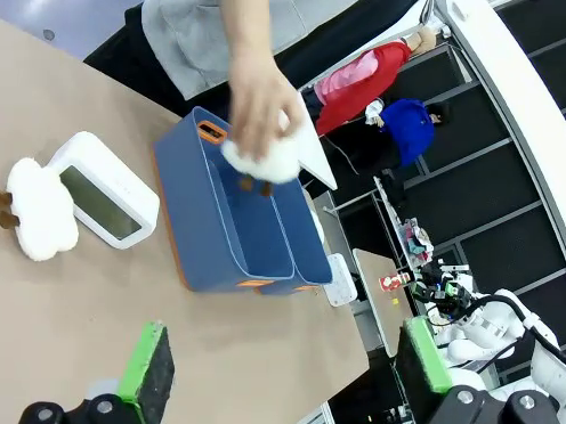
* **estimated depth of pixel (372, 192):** 5.2 meters
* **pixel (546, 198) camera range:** 3.8 meters
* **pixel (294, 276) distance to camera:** 0.7 meters
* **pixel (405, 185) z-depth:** 4.8 meters
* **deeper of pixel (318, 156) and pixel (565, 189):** pixel (565, 189)
